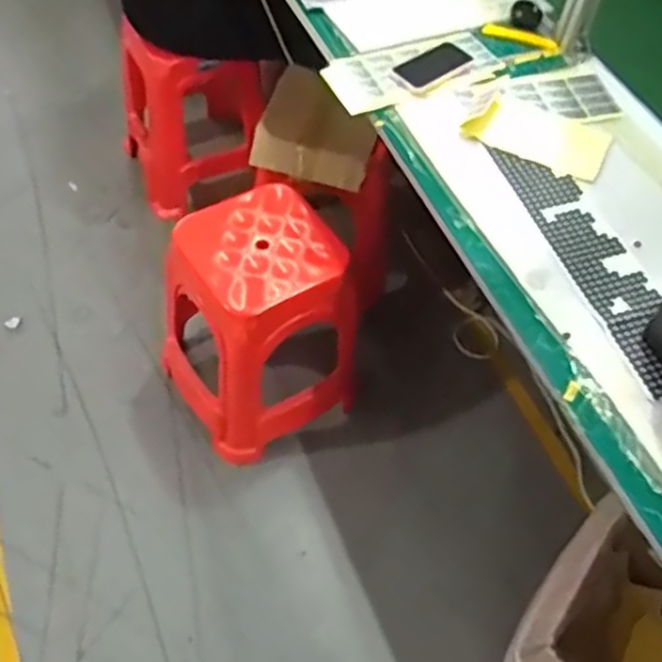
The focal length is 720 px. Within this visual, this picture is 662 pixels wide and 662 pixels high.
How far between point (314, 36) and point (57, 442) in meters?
1.013

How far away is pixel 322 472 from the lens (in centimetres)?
159.9

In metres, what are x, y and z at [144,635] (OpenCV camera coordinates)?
(-0.353, 0.574, 1.358)

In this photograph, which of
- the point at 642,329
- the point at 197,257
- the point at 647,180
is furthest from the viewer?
the point at 197,257

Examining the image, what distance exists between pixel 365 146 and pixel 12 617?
1150 millimetres

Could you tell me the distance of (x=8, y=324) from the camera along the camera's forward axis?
5.853ft

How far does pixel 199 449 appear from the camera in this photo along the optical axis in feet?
5.313

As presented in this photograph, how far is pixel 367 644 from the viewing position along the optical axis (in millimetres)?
1429

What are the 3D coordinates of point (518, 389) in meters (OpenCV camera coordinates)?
(0.439, 0.138, 1.684)

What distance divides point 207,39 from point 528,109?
890mm

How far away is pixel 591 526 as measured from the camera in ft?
3.899

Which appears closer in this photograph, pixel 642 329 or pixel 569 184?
pixel 642 329

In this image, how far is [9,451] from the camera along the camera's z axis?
61.79 inches

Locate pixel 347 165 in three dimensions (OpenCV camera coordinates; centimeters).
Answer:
(3.4, -34.4, 149.8)

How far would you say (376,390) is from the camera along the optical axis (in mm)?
1796

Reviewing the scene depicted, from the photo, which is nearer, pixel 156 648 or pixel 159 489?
pixel 156 648

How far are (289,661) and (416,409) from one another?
0.635m

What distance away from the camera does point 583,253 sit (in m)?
1.017

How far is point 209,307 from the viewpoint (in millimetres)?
1316

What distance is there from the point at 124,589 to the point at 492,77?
1.162 meters

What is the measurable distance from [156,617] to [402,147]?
100.4cm

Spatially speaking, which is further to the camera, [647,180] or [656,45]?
[656,45]

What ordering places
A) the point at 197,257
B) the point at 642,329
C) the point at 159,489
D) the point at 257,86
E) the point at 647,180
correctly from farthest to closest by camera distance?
the point at 257,86, the point at 159,489, the point at 197,257, the point at 647,180, the point at 642,329
